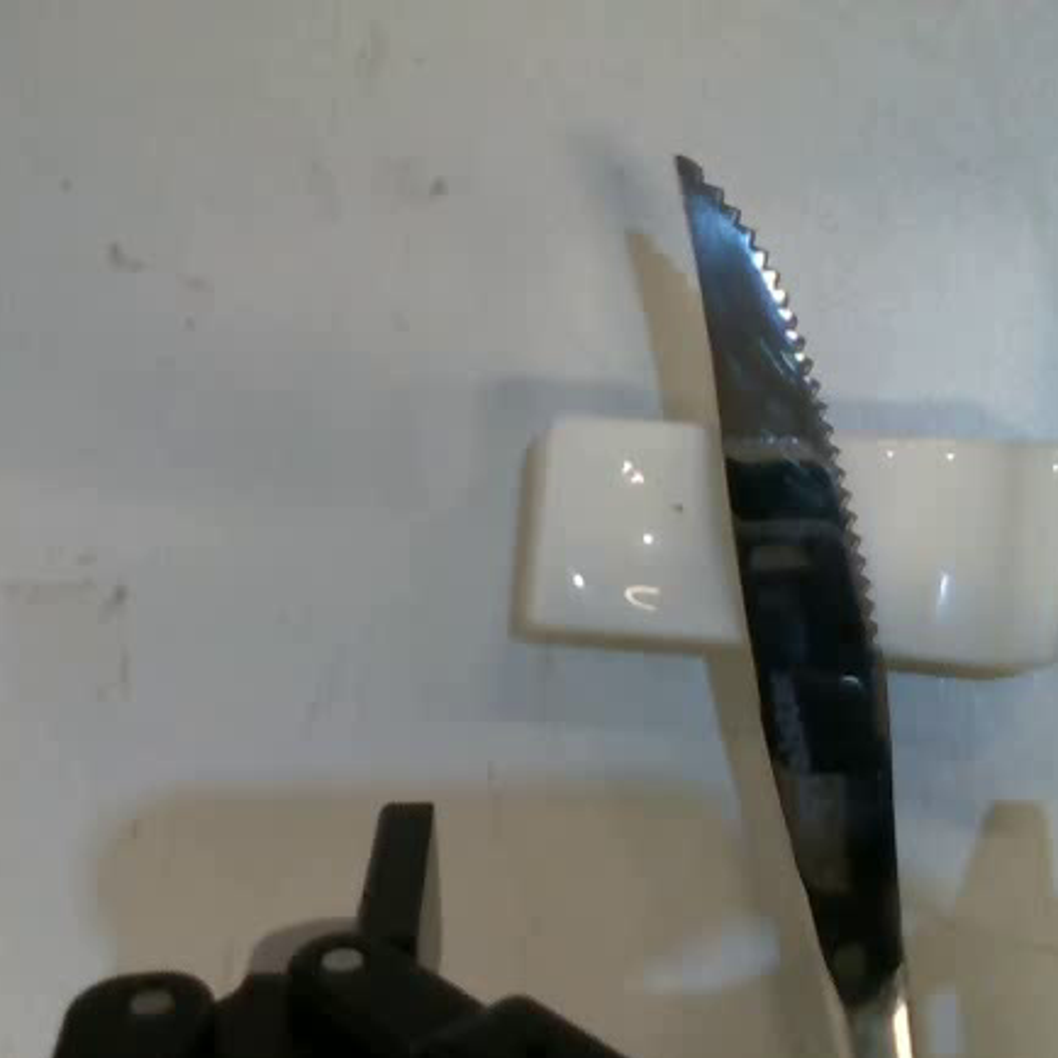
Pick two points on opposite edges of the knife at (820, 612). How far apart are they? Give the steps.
Real span ≈ 1.6 cm
Endpoints: (749, 624), (869, 605)
Apparent span = √((869 - 749)² + (624 - 605)²) = 121 px
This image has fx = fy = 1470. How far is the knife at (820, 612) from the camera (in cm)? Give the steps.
Distance from the camera = focal length · real span / apparent span = 1470 · 1.6 / 121 = 19.4 cm
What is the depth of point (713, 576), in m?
0.204
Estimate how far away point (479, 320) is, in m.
0.223
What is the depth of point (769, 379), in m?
0.203
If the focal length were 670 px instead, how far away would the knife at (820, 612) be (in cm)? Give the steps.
Distance from the camera = focal length · real span / apparent span = 670 · 1.6 / 121 = 8.9 cm
